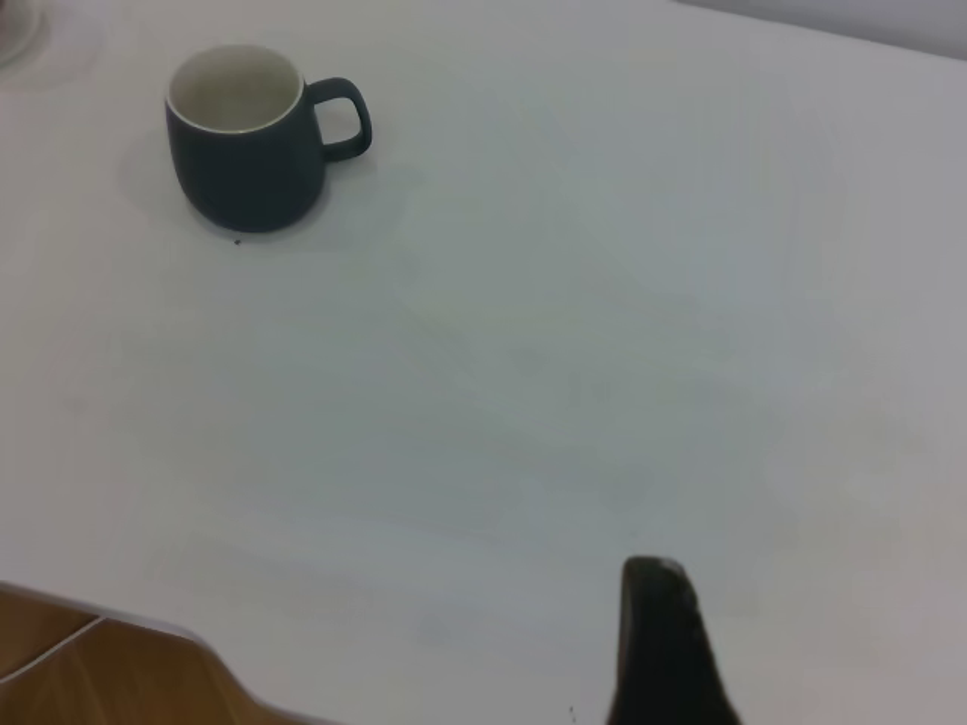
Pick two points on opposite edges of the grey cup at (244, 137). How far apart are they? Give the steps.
Real size ≈ 10.6 cm
Opposite edges: (187, 198), (302, 77)
Apparent size = √((302 - 187)² + (198 - 77)²) = 167 px
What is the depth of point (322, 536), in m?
0.491
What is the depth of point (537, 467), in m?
0.517
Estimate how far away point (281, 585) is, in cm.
47.7
